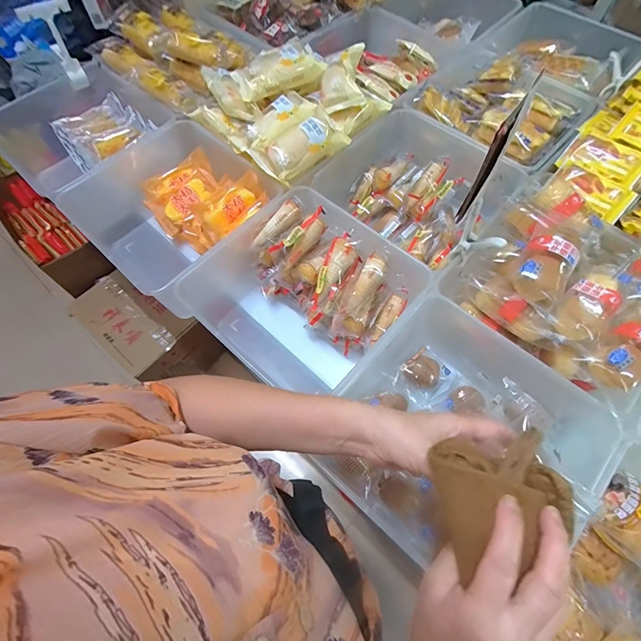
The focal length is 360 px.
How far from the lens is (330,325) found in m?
0.628

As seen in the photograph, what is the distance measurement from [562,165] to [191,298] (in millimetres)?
721

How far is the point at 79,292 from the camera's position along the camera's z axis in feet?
4.281

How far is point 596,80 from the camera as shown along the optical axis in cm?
81.2

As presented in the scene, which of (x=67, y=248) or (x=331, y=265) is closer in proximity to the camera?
(x=331, y=265)

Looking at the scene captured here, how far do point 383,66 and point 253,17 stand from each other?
0.407m

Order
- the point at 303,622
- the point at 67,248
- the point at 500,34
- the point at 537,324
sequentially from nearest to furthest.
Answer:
the point at 303,622 → the point at 537,324 → the point at 500,34 → the point at 67,248

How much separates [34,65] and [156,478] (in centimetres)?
149.3

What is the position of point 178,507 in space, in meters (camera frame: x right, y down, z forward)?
(-0.091, 0.121, 0.234)

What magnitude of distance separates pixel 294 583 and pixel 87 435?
18.0cm

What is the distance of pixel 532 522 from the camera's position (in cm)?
25.5

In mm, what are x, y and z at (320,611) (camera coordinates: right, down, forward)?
(0, 217, 270)

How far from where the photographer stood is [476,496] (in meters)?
0.256

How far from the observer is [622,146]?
678mm

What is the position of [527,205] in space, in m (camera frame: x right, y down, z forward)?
(0.323, -0.180, 0.567)

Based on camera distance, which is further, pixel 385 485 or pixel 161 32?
pixel 161 32

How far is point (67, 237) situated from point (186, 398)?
114.6cm

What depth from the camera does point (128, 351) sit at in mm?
1198

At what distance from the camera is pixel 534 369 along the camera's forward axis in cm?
52.1

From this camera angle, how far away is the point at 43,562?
17.3 centimetres

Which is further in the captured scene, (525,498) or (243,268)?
(243,268)

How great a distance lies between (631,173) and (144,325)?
1309 mm

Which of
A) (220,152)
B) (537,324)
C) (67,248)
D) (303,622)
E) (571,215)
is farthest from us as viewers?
(67,248)
